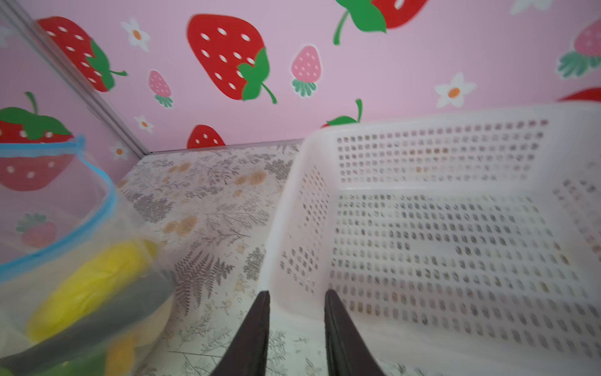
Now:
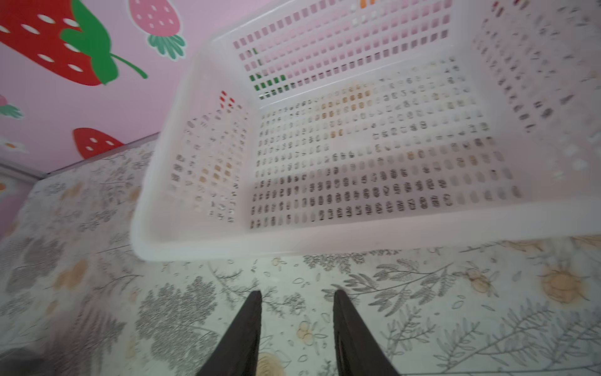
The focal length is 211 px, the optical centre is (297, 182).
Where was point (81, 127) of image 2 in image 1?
[203, 124]
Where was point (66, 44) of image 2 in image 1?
[237, 71]
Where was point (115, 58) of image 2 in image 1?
[263, 86]
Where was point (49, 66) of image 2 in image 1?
[216, 81]
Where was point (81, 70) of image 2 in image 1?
[235, 88]
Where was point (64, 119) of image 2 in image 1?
[197, 116]
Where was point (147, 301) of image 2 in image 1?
[254, 254]
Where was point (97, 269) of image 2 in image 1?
[206, 225]
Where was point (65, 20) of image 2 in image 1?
[248, 58]
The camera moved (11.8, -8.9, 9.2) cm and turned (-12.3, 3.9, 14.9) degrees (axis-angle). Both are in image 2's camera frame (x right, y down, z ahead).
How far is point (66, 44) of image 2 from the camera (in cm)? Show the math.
Match in image 1: (237, 71)
Lens distortion: small, but non-square pixels can throw off triangulation
Depth by eye ≈ 32.1 cm
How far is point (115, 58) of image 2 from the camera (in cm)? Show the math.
Match in image 1: (263, 86)
Lens distortion: small, but non-square pixels can throw off triangulation
Depth by eye ≈ 33.8 cm
